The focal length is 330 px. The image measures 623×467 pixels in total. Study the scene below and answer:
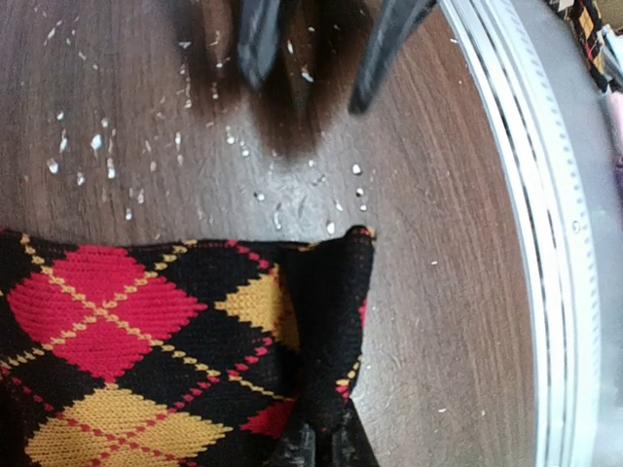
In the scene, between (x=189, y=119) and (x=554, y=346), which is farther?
(x=554, y=346)

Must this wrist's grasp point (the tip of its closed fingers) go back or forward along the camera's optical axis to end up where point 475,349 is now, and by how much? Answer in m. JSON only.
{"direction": "forward", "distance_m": 0.042}

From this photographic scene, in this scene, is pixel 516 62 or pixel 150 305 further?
pixel 516 62

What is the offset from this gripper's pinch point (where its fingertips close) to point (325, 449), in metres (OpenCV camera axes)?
(0.000, -0.002, -0.022)

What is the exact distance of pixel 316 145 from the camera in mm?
109

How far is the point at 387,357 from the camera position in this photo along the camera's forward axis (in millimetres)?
113

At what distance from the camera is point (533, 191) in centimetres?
17.5

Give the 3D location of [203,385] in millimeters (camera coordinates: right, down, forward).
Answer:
(-30, 37, 76)

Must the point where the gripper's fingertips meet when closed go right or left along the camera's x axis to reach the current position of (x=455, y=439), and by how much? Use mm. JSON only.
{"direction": "right", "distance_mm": 62}

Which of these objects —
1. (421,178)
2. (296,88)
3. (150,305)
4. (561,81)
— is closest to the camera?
(150,305)

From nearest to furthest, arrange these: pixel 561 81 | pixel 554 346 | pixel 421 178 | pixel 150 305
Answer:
1. pixel 150 305
2. pixel 421 178
3. pixel 554 346
4. pixel 561 81

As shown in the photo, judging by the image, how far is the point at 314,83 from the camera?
112 mm

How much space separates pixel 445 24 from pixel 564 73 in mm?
210

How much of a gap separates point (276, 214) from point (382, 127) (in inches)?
2.27

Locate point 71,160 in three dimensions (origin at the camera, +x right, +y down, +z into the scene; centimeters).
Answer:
(-7.1, -2.4, 7.3)

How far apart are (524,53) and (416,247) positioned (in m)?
0.221

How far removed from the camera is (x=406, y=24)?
73mm

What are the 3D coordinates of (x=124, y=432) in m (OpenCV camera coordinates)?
(-0.050, 0.048, 0.063)

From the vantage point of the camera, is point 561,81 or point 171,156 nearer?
point 171,156

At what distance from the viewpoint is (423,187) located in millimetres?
129

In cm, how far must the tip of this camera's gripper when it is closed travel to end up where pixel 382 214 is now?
7.1

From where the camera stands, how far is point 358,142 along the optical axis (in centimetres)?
11.7

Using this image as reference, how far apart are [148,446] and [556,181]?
0.871ft

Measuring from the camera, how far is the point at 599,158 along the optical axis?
0.261 metres

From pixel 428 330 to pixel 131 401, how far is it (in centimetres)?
10.7

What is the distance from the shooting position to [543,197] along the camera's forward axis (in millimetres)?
180

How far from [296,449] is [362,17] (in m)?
0.167
